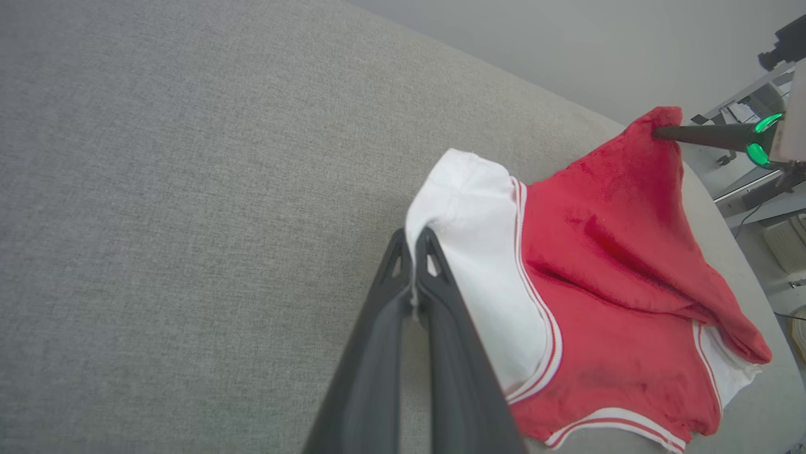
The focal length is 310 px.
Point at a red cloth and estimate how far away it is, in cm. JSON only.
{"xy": [622, 276], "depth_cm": 28.9}
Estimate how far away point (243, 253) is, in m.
0.180
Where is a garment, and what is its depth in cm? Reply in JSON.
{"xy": [633, 349], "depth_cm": 26.3}
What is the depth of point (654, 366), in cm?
26.5
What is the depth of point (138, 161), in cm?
17.9
